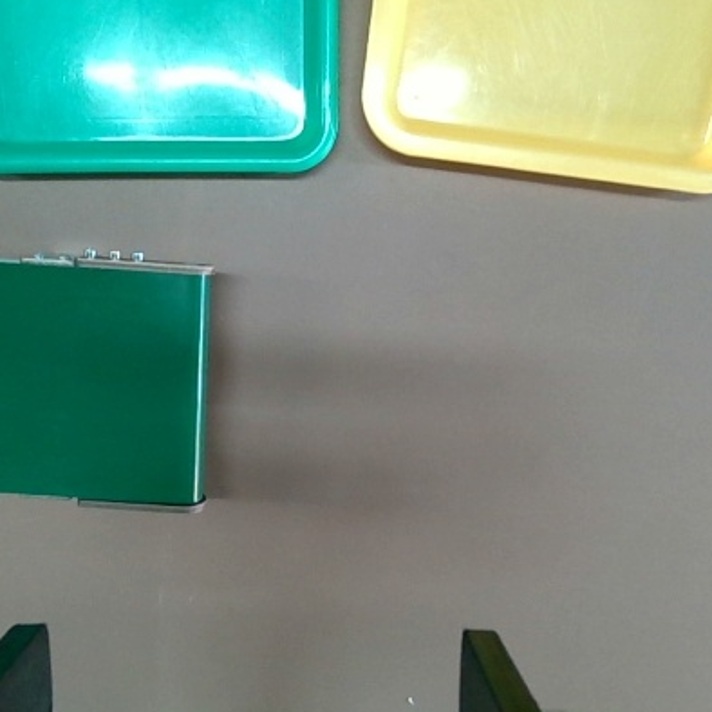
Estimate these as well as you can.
Operator: how much do i slide the jaws over and up or down so they're lined up on the green tray at pixel (80, 64)
Roughly is fine.
Robot: Approximately 0.13m to the left and 0.24m up.
Operator: How far from the camera would you say the green tray at pixel (80, 64) is? Roughly is fine.
Robot: Somewhere near 0.45m.
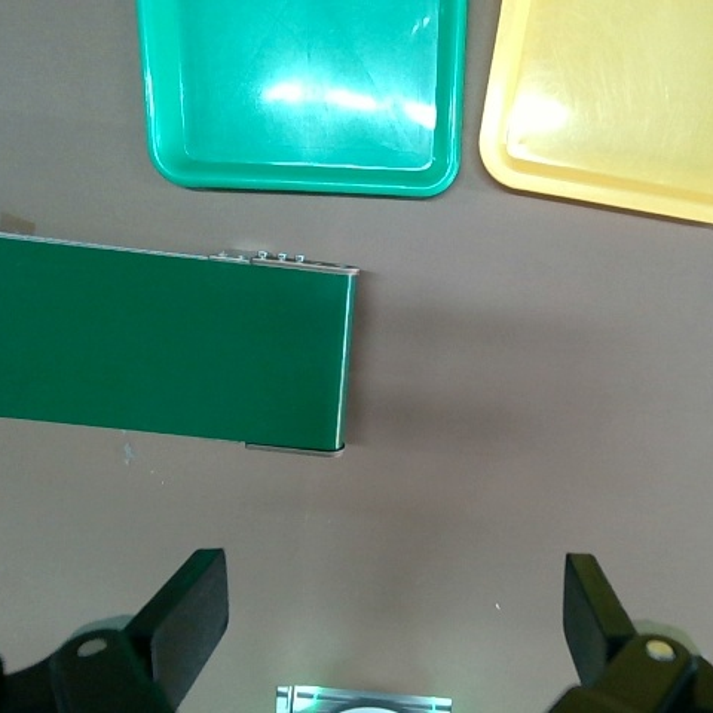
Operator: how much do i slide the jaws over and up or down so they're lined up on the green tray at pixel (275, 95)
Roughly is fine.
Robot: Approximately 0.12m to the left and 0.24m up.
Operator: How far from the camera would you say the green tray at pixel (275, 95) is? Roughly is fine.
Robot: Somewhere near 0.47m.
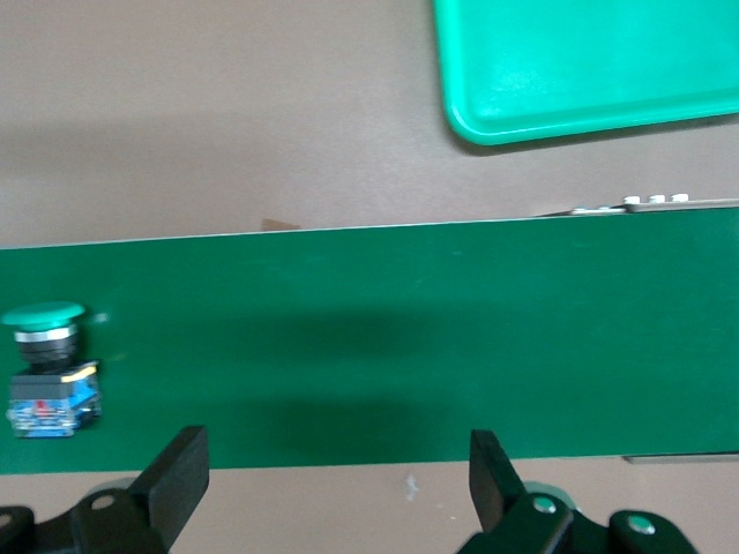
Operator: how much do i slide the jaws over and up or down so they're lined up on the green tray at pixel (535, 68)
Roughly is fine.
Robot: Approximately 0.13m to the right and 0.19m up.
Operator: How far from the camera would you say the green tray at pixel (535, 68) is? Roughly is fine.
Robot: Somewhere near 0.32m.
